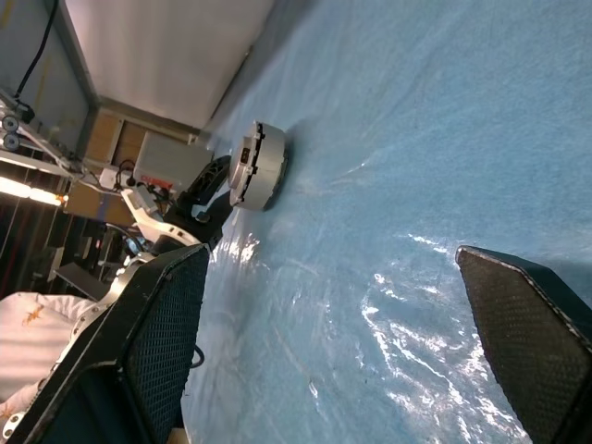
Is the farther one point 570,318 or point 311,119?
point 311,119

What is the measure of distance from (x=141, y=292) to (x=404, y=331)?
0.11 m

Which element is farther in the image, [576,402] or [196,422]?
[196,422]

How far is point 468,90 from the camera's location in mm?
152

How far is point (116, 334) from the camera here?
6.1cm

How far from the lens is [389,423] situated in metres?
0.14

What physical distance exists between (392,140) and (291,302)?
0.410 feet

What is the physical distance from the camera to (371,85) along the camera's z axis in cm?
23.2

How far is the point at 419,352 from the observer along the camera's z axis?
137 mm

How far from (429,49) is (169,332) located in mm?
184

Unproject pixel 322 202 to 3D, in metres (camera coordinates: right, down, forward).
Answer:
(0.021, -0.014, 0.253)

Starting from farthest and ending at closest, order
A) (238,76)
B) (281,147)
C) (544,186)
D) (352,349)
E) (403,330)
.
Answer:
(238,76) > (281,147) > (352,349) > (403,330) > (544,186)

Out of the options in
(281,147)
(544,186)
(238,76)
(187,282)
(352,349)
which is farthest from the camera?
(238,76)

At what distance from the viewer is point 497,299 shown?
0.275ft

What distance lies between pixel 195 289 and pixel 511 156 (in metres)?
0.11

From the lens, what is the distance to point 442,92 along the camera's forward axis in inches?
6.56

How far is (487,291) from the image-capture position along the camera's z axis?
8.8cm

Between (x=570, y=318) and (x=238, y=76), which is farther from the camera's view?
(x=238, y=76)

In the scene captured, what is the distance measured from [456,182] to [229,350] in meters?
0.27

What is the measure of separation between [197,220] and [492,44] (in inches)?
12.21

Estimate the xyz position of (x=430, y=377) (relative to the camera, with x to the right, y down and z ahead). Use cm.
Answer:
(4.9, 5.5, 12.9)

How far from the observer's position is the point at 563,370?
0.06 metres

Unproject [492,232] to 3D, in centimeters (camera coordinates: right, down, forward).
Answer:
(6.8, 0.3, 12.4)
